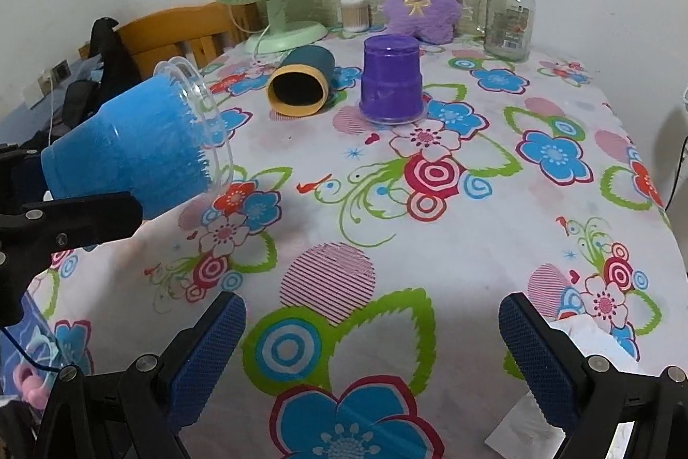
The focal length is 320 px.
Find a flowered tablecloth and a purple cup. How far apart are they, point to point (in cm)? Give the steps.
Flowered tablecloth: at (427, 256), depth ≈ 19.8 cm
Purple cup: at (392, 80), depth ≈ 27.5 cm
Gap across the image ≈ 14.7 cm
Depth gap = 27.5 - 19.8 = 7.7 cm
Total distance = √(gap across the image² + depth gap²) = √(14.7² + 7.7²) = 16.6 cm
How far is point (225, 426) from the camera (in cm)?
12.5
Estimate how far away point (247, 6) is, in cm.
59.4
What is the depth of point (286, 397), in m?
0.139
